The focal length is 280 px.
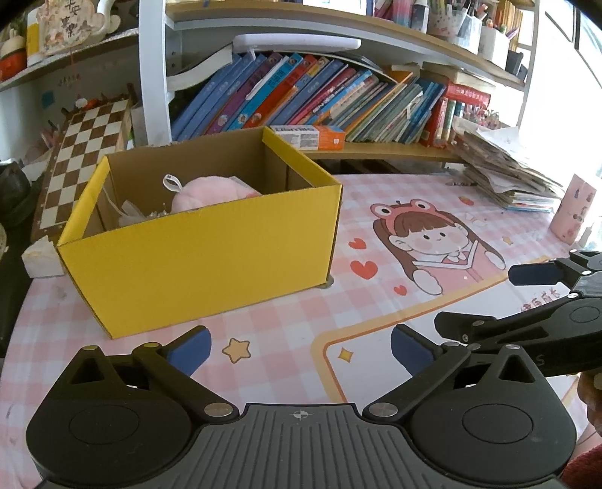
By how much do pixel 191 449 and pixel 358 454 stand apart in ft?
0.112

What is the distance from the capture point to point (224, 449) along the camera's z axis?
4.6cm

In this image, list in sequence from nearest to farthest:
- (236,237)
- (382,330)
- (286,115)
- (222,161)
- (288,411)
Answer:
(288,411) → (236,237) → (382,330) → (222,161) → (286,115)

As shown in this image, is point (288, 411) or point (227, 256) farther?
point (227, 256)

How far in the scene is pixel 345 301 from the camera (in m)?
0.296

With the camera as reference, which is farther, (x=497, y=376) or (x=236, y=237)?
(x=236, y=237)

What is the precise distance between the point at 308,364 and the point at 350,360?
3.9cm

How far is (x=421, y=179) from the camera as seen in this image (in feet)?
1.895

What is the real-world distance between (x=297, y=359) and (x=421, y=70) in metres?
0.839

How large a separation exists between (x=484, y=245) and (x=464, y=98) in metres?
0.514

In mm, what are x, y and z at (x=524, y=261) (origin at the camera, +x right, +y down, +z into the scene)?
(392, 4, 380)

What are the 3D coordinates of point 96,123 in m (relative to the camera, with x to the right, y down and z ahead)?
(-0.365, -0.241, 0.355)

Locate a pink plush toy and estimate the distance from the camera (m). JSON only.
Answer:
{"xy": [211, 192], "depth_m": 0.238}

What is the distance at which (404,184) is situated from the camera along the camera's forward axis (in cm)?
54.4

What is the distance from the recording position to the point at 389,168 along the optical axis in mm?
748

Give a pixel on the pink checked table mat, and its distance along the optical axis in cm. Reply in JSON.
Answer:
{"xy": [285, 320], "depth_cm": 27.1}

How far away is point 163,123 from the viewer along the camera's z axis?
380 mm

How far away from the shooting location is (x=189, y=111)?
0.458m

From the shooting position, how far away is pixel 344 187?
503 millimetres

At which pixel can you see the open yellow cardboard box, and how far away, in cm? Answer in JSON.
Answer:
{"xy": [203, 259], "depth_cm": 21.8}
